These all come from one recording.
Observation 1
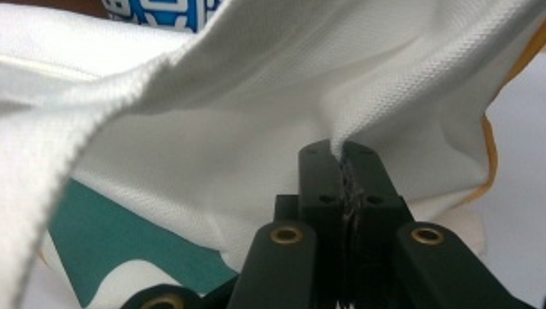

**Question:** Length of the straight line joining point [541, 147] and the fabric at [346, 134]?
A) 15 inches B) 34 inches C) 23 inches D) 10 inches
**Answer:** D) 10 inches

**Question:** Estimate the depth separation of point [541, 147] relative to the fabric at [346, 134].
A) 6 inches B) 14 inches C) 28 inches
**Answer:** A) 6 inches

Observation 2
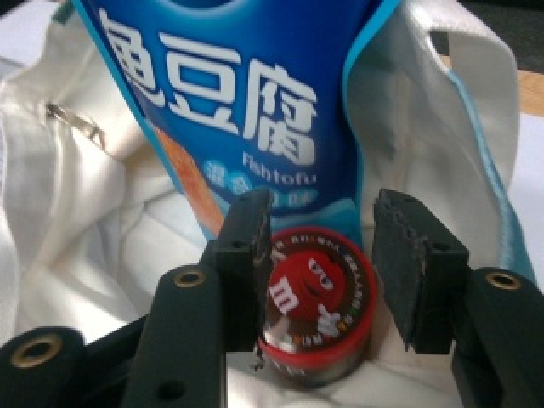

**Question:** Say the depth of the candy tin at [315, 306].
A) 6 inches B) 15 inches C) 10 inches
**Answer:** A) 6 inches

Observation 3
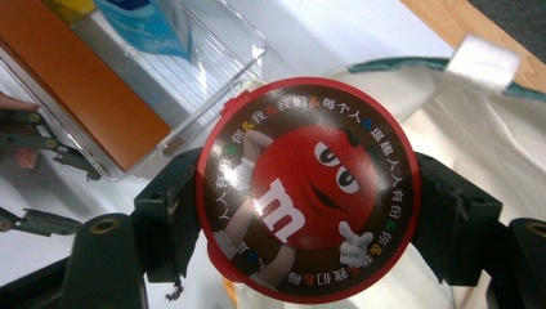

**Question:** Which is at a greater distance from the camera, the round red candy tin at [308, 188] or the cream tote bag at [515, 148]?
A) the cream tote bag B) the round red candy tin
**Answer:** A) the cream tote bag

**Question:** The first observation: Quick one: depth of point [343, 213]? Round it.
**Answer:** 3 inches

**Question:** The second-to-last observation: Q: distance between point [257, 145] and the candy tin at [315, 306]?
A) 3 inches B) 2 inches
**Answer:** A) 3 inches

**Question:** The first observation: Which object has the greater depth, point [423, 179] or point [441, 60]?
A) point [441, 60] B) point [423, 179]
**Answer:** B) point [423, 179]

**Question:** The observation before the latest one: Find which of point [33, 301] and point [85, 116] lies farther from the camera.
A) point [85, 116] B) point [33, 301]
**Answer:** A) point [85, 116]

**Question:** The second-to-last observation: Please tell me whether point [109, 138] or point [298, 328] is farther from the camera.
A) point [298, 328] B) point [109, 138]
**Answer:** B) point [109, 138]

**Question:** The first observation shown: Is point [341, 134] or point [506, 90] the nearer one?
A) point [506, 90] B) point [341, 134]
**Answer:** B) point [341, 134]

